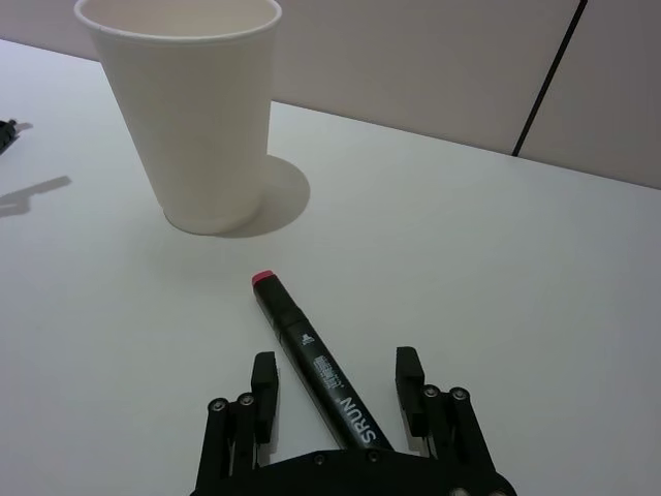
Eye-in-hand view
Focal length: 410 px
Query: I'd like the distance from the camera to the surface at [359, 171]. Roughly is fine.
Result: 0.31 m
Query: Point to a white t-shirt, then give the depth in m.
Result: not in frame
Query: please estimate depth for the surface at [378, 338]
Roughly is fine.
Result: 0.21 m
